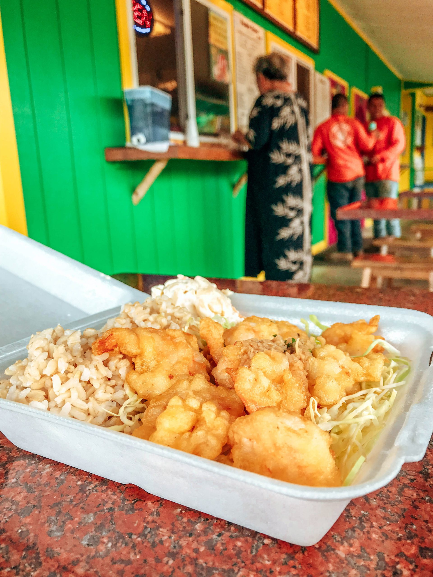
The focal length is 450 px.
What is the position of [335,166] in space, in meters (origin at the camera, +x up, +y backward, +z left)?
(1.26, -4.66, -1.22)

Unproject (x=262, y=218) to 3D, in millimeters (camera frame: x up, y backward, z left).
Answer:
(481, -3082, -316)

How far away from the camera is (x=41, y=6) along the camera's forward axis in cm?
187

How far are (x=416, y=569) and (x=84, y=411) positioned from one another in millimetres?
448

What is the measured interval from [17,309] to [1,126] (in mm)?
993

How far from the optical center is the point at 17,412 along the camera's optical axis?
1.91ft

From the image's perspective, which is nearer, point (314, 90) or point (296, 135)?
point (296, 135)

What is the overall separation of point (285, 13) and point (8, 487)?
185 inches

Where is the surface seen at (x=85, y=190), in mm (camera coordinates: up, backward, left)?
(484, -2221, 646)

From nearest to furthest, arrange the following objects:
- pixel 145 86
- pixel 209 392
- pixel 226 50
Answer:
pixel 209 392, pixel 145 86, pixel 226 50

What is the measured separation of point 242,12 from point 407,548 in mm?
3881

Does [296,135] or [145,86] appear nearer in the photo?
[145,86]

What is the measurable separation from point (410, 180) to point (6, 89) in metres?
12.9

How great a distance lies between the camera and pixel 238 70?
3494 millimetres

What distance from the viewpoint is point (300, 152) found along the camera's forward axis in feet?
9.82

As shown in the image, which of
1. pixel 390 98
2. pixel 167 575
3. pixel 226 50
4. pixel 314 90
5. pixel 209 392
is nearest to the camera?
pixel 167 575

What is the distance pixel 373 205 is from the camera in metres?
3.54

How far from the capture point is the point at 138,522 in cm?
55

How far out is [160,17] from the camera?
259 cm

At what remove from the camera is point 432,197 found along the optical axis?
15.9 ft

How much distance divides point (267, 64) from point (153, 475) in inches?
114

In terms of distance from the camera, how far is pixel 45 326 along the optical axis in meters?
1.08

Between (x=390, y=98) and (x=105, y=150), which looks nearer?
(x=105, y=150)
